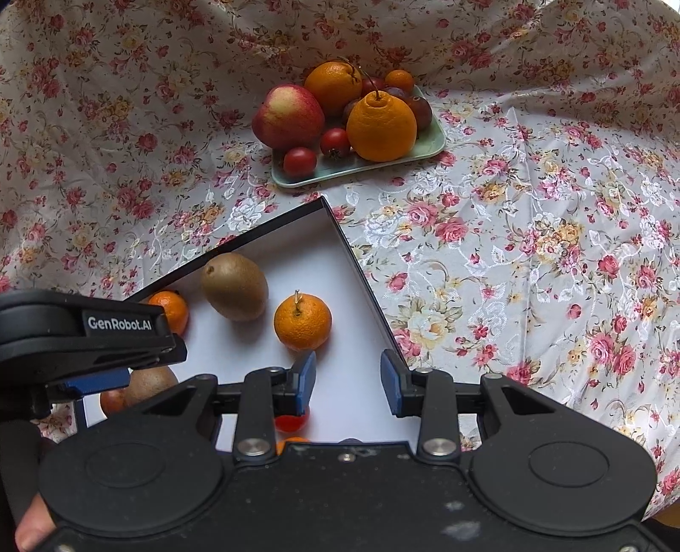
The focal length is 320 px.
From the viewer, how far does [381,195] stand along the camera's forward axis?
289 mm

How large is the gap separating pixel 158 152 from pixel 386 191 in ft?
0.942

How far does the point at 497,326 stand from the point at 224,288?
0.663ft

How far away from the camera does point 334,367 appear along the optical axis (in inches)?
9.03

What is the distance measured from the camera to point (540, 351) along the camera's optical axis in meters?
0.205

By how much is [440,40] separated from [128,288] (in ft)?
1.538

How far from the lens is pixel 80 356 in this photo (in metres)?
0.067

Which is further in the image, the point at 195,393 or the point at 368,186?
the point at 368,186

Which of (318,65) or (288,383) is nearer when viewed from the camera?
(288,383)

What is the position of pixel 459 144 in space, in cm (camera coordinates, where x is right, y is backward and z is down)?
(11.7, -30.0, -14.2)

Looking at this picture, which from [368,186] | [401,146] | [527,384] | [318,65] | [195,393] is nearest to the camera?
[195,393]

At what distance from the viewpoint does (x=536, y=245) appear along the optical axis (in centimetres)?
23.9

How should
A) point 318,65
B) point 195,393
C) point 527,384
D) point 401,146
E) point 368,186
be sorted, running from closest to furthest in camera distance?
point 195,393
point 527,384
point 401,146
point 368,186
point 318,65

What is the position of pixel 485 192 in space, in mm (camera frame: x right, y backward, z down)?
(126, -269, -80)

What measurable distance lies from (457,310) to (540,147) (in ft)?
0.717

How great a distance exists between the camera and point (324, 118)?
338 mm

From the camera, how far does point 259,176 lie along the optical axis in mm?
338

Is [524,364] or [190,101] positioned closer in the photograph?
[524,364]

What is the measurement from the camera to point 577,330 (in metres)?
0.204

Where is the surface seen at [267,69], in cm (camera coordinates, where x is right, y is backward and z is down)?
(-10.0, -31.8, -25.8)

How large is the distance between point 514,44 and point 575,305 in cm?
29.9

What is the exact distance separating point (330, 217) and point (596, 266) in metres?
0.238

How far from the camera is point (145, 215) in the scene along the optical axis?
0.343m
